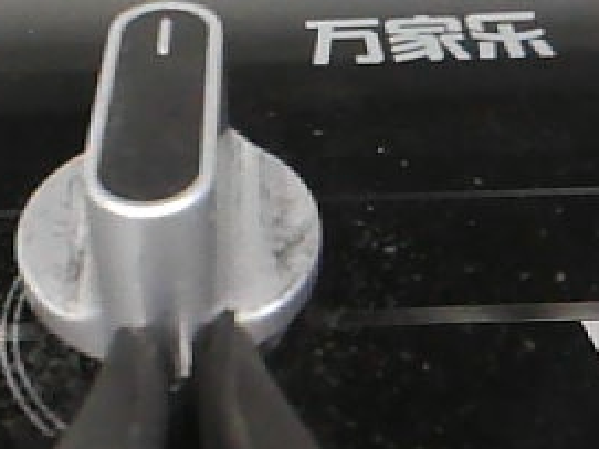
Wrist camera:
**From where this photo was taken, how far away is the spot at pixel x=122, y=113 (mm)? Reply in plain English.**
The spot at pixel x=122, y=113 has a depth from the camera of 124 mm.

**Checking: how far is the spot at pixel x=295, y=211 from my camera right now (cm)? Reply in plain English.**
From where the picture was taken, the spot at pixel x=295, y=211 is about 14.8 cm away.

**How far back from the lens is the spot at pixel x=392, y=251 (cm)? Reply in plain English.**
In camera coordinates, the spot at pixel x=392, y=251 has a depth of 18.0 cm.

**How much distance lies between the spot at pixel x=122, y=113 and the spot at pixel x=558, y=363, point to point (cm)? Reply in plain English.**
The Euclidean distance from the spot at pixel x=122, y=113 to the spot at pixel x=558, y=363 measures 7.6 cm.

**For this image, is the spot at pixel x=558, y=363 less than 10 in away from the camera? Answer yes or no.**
Yes.

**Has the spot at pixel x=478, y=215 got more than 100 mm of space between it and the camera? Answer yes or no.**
Yes.

